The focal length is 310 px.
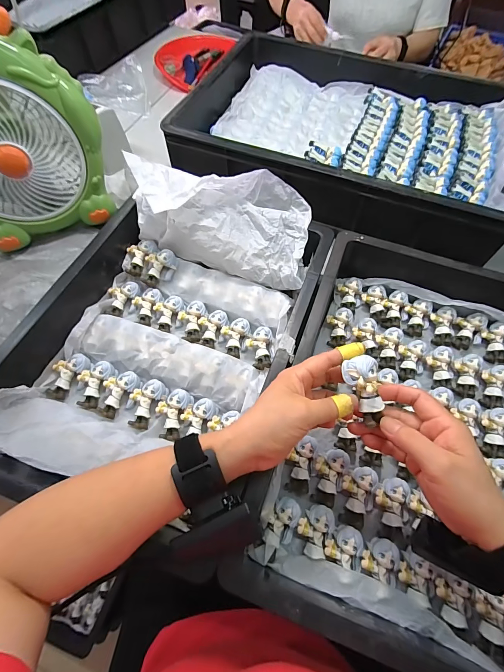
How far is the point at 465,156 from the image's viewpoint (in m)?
0.56

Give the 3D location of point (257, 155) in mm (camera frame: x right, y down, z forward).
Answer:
(9, -288, 509)

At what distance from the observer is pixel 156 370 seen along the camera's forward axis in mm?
417

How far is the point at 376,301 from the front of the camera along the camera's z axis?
1.566 ft

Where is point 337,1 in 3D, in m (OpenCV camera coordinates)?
(0.256, -0.995, 0.953)

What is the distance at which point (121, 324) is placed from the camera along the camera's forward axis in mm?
450

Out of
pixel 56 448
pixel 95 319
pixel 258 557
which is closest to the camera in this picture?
pixel 258 557

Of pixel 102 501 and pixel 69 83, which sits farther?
pixel 69 83

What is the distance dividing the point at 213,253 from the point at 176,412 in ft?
0.75

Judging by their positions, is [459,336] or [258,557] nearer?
[258,557]

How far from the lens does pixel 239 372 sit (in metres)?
0.41

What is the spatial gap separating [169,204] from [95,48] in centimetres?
74.6

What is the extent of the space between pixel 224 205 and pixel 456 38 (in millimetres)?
2296

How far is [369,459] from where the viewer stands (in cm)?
37.3

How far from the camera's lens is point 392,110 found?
0.64 m

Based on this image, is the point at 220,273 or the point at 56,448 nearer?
the point at 56,448

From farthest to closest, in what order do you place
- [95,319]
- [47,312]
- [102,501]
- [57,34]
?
[57,34]
[95,319]
[47,312]
[102,501]

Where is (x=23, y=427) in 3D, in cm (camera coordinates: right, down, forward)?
(-25.9, 10.5, 36.0)

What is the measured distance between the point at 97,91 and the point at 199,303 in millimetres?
689

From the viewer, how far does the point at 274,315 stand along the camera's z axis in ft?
1.50

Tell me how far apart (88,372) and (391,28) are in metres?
1.24

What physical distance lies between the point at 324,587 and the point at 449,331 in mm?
369

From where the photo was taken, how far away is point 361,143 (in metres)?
0.58
